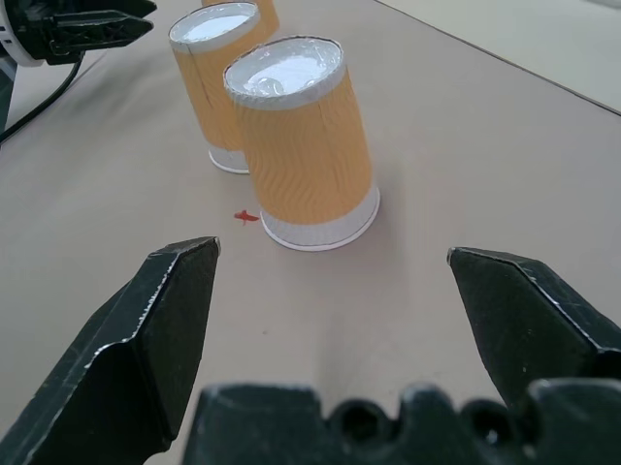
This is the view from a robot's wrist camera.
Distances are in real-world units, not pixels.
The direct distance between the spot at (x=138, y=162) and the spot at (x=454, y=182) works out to 9.0 inches.
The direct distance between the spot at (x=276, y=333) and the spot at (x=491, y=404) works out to 5.4 inches.
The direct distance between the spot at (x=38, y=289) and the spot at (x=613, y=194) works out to 12.5 inches.
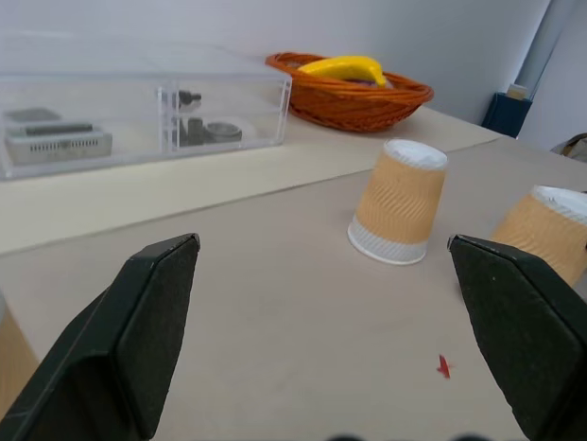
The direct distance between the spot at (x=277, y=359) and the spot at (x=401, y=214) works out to 5.8 inches.
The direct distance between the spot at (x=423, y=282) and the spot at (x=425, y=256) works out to 1.5 inches.
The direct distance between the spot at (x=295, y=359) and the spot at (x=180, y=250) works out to 5.6 inches.
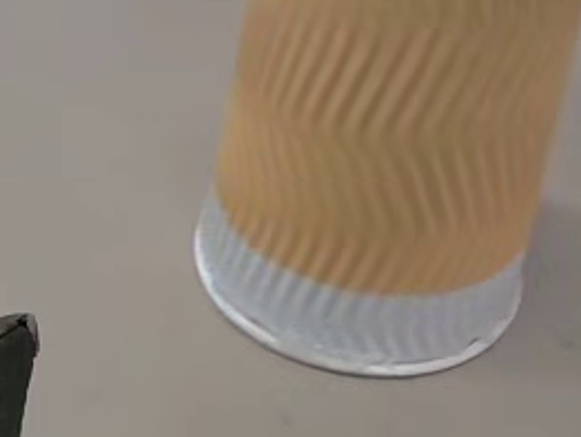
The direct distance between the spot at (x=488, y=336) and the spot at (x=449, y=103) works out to 2.2 inches.
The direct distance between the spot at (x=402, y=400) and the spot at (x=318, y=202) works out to 1.7 inches.
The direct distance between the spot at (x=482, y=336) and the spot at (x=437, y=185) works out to 1.6 inches.
